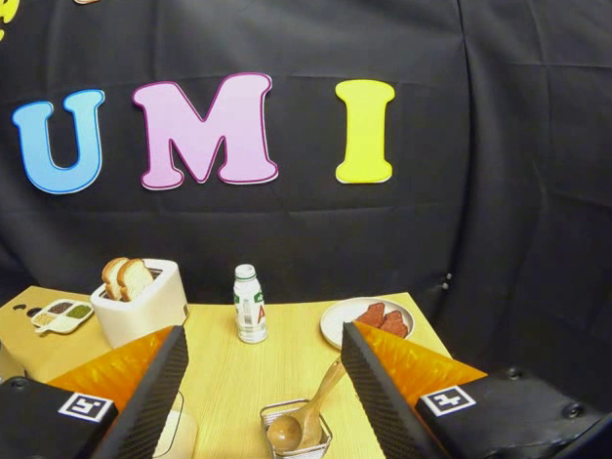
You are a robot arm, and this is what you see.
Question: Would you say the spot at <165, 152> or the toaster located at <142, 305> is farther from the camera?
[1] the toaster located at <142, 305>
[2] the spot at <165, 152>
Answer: 2

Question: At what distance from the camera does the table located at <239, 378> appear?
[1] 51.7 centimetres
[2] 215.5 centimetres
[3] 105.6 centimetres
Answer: 1

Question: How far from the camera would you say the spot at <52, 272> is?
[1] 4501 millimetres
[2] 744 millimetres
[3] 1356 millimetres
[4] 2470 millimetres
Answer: 2

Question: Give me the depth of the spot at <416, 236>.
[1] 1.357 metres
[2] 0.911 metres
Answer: 2

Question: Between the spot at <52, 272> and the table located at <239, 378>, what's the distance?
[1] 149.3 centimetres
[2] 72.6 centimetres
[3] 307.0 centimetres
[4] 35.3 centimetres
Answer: 2

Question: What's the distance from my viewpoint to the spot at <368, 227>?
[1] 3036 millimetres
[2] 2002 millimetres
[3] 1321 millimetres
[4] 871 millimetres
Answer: 4

